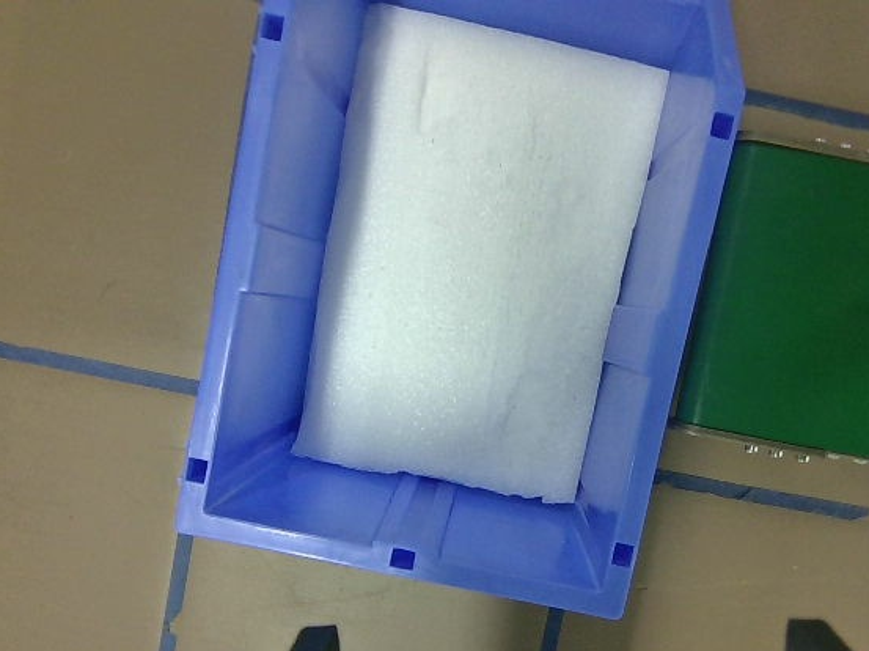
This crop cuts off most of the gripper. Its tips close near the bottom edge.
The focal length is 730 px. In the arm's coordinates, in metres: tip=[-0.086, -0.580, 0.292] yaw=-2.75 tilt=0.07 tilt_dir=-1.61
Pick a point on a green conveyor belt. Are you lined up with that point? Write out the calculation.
Green conveyor belt: at (802, 354)
Where the gripper would land: (512, 455)
Offset right in the image ≈ 0.151 m
Offset up in the image ≈ 0.058 m
Image right, in the arm's axes = (cos(yaw), sin(yaw)) = (cos(-2.75), sin(-2.75)) = (-0.924, -0.382)
Image up, in the arm's axes = (-sin(yaw), cos(yaw)) = (0.382, -0.924)
Move = offset right * image right + offset up * image up = 0.151 * (-0.924, -0.382) + 0.058 * (0.382, -0.924) = (-0.117, -0.111) m
New position = tip + move = (-0.086, -0.580) + (-0.117, -0.111) = (-0.203, -0.691) m
Length of the move = sqrt((-0.117)^2 + (-0.111)^2) = 0.161 m
Lined up (within 0.02 m)? 0.161 >= 0.02, so no
